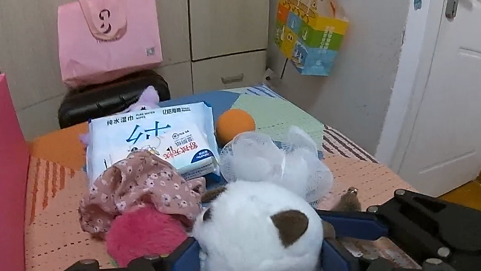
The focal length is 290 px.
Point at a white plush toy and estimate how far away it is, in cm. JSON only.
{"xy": [259, 242], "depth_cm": 13.3}
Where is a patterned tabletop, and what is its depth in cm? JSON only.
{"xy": [365, 175], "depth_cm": 28.4}
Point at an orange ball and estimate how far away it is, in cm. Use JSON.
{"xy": [235, 122], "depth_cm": 28.5}
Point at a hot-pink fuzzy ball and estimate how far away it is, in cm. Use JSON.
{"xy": [145, 235], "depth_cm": 16.0}
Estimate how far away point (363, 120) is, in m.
0.821
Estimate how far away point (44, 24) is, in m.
0.643
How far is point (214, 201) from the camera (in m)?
0.150
